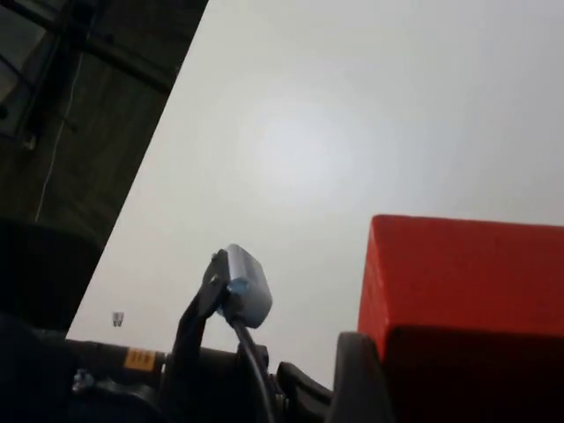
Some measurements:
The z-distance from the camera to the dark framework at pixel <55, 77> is 2962 millimetres.
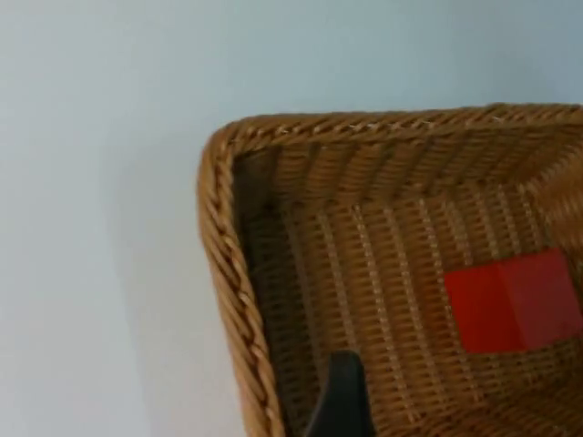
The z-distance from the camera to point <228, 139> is 252 millimetres.
